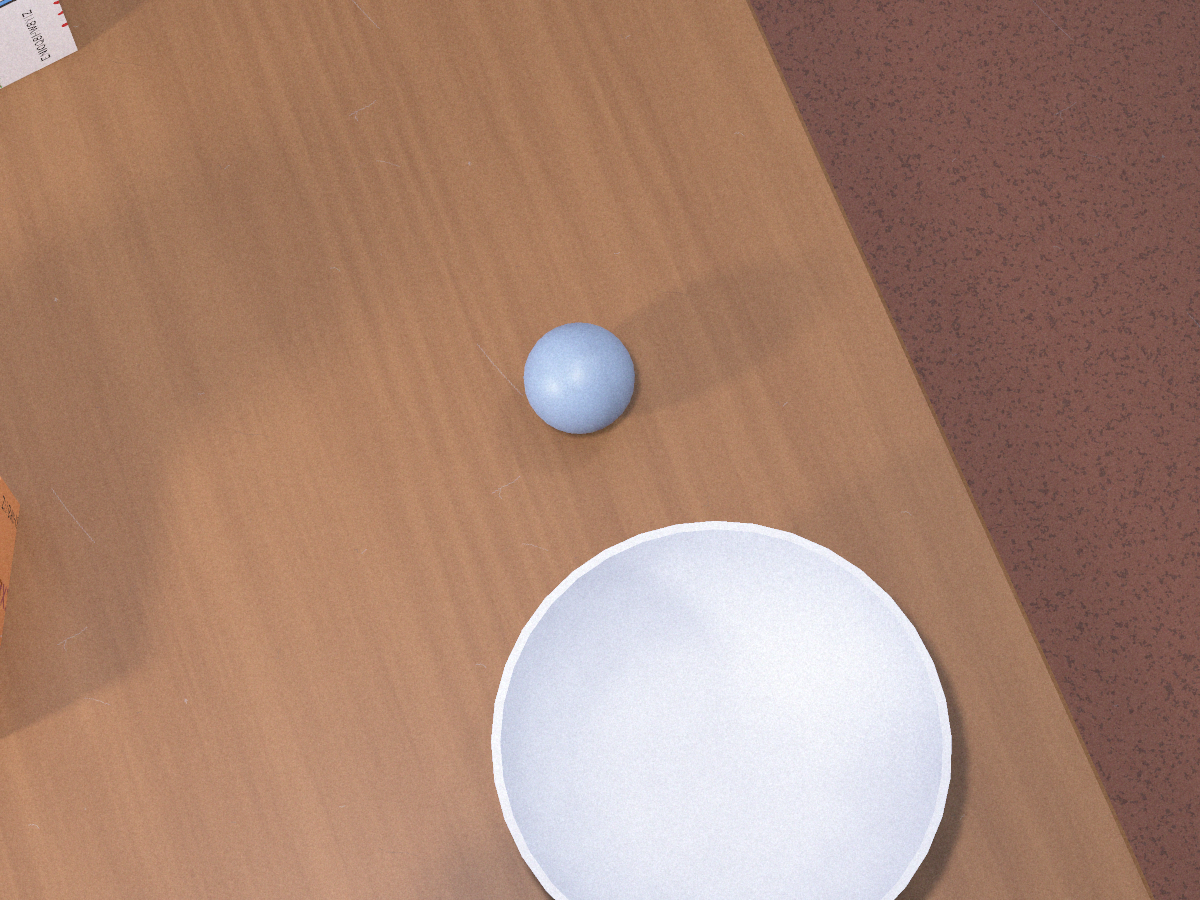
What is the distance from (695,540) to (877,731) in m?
0.090

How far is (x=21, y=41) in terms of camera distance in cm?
89.5

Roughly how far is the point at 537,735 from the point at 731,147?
0.245 m

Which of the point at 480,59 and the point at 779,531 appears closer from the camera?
the point at 779,531

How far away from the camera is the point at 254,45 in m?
0.923

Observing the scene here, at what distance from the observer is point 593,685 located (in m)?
0.827

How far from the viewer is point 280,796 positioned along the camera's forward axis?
82.3 centimetres

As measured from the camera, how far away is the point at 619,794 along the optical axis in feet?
2.692

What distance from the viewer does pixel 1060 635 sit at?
1.724 m

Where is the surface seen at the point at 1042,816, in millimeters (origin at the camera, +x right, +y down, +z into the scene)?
(153, 126, 824)

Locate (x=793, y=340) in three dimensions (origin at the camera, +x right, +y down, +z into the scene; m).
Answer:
(0.072, -0.040, 0.883)

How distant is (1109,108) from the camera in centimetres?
187.0

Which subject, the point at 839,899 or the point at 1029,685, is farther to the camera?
the point at 1029,685

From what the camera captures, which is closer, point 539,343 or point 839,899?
point 839,899

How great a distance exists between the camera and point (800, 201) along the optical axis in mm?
903

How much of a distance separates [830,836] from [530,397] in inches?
7.31

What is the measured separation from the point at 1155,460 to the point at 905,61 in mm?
374
